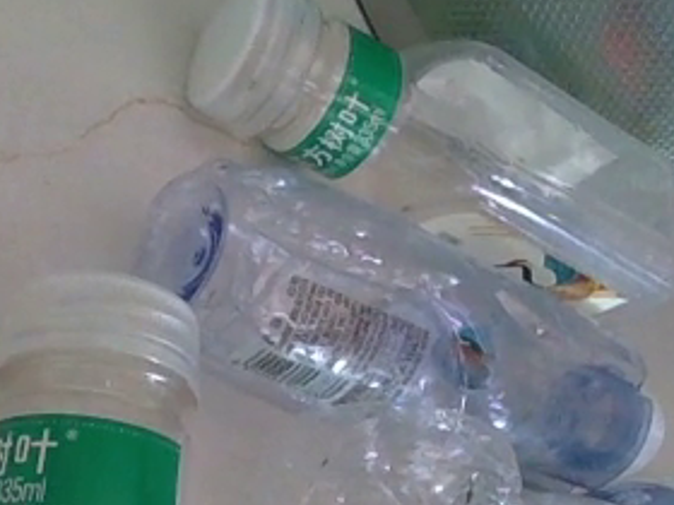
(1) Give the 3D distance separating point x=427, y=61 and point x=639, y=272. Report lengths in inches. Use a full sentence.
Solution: The segment joining point x=427, y=61 and point x=639, y=272 has a length of 3.7 inches.
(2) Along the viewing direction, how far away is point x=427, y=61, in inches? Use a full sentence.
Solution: Point x=427, y=61 lies at roughly 11.0 inches from the camera.
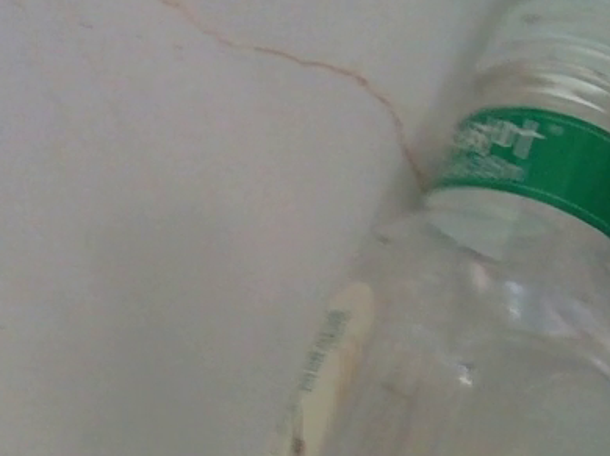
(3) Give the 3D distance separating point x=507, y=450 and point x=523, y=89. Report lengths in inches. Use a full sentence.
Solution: The segment joining point x=507, y=450 and point x=523, y=89 has a length of 2.7 inches.
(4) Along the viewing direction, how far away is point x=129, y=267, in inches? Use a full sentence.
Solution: Point x=129, y=267 lies at roughly 5.5 inches from the camera.
